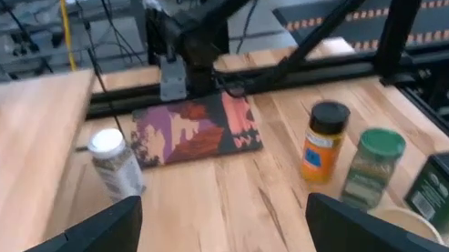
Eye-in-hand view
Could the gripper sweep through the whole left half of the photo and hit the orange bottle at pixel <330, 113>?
no
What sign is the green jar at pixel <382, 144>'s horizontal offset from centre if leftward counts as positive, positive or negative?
negative
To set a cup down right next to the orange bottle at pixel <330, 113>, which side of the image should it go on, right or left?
right
